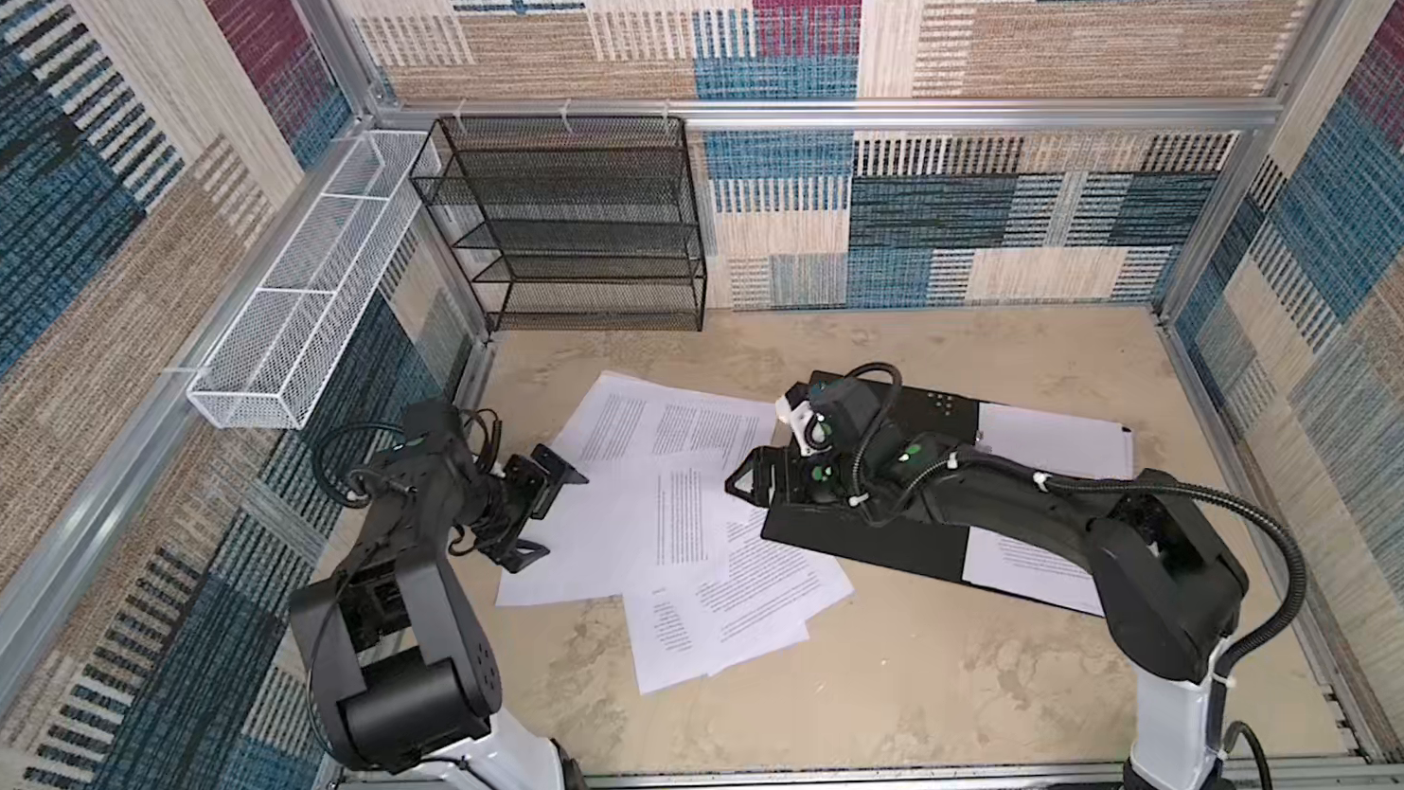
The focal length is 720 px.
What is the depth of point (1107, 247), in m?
1.18
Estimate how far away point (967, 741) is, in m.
0.81
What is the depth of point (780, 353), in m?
1.18
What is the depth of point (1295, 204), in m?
0.95
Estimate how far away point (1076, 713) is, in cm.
82.6
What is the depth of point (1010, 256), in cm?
119.7
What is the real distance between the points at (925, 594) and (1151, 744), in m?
0.33
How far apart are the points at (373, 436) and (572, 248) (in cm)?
40.4
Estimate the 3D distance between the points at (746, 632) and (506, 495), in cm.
33.3
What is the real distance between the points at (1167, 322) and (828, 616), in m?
0.82
